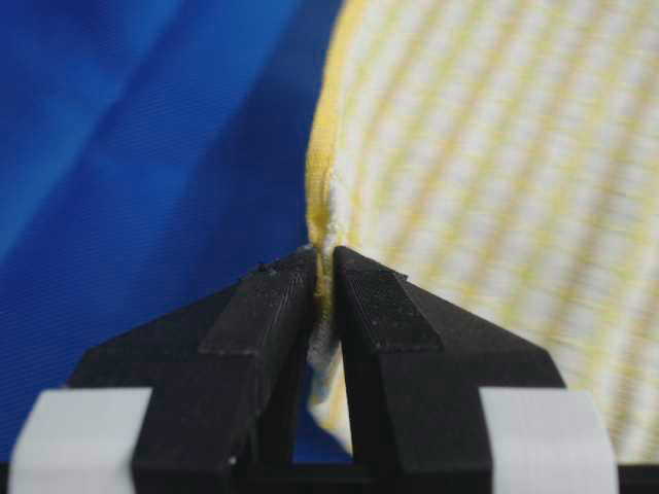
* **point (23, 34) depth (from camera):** 0.22 meters
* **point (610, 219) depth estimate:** 0.20 meters
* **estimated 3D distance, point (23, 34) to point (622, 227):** 0.20 meters
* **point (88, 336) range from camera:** 0.19 meters
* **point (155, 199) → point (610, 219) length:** 0.14 meters
